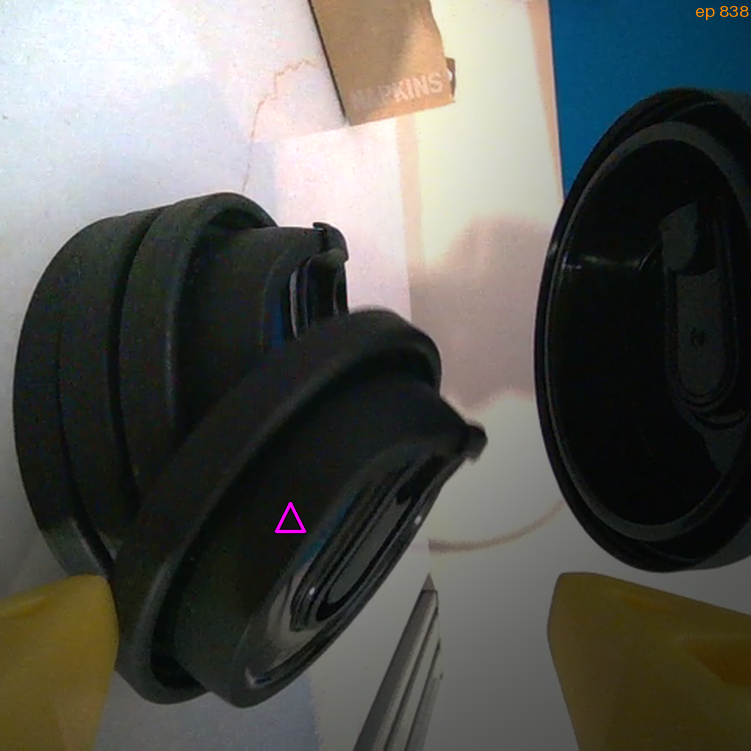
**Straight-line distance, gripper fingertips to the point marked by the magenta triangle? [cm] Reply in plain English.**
Measured at the fingertips, my distance to the point marked by the magenta triangle is 1.6 cm.

